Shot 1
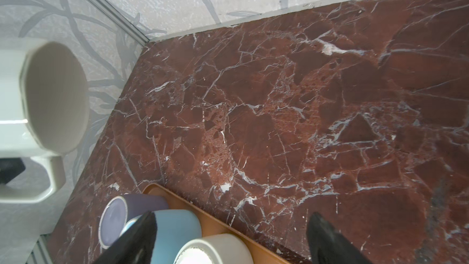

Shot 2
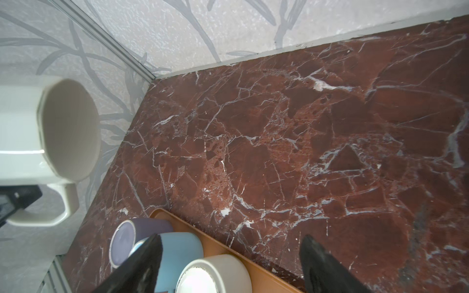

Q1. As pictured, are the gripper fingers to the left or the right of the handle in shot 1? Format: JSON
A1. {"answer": "right"}

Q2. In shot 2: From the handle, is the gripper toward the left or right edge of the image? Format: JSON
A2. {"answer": "right"}

